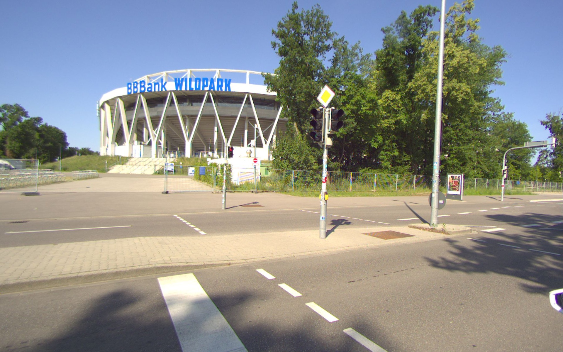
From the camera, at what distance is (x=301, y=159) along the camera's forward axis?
27.7 metres

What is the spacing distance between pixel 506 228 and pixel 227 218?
9287 millimetres

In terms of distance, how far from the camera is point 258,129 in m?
75.1

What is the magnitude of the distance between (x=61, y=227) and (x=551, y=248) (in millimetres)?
12463

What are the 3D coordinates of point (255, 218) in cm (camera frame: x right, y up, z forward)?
(-102, -140, 1031)

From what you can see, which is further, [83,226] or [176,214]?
[176,214]

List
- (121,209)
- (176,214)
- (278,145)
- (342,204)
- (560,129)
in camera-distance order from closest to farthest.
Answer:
1. (176,214)
2. (121,209)
3. (342,204)
4. (278,145)
5. (560,129)

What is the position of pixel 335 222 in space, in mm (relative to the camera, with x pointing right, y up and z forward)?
(1748, -1448, 9775)

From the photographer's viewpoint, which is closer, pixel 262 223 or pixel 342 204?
pixel 262 223

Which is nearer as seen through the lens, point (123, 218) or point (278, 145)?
point (123, 218)

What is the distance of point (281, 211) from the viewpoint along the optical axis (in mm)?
12983

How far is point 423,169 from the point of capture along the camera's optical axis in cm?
3803

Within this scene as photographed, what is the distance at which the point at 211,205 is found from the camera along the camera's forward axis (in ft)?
48.6

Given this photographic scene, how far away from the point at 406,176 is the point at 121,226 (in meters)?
33.7

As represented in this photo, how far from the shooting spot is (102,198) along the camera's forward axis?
1562cm

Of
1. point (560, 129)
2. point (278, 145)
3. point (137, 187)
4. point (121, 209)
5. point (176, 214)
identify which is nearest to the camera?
point (176, 214)

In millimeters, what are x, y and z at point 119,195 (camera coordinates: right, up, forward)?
(-9720, -1000, 17116)

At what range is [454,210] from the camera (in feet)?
50.6

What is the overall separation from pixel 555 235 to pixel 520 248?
3.04 m

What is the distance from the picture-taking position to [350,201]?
61.9 feet

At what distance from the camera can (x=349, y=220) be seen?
10.3 metres

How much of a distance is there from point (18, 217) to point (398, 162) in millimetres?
37654

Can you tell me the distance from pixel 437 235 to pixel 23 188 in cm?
2351
